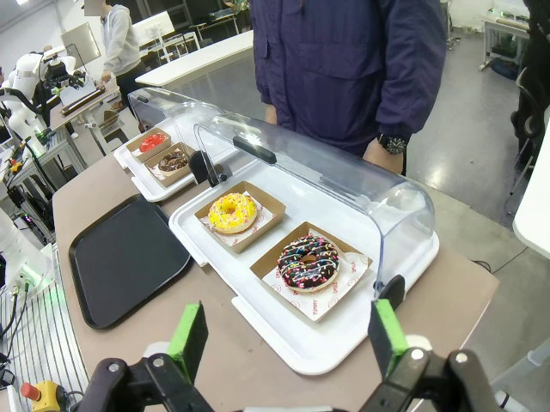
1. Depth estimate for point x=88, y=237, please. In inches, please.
~28.4 inches
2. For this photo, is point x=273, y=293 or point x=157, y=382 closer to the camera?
point x=157, y=382
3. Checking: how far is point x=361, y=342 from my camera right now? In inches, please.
~14.8 inches
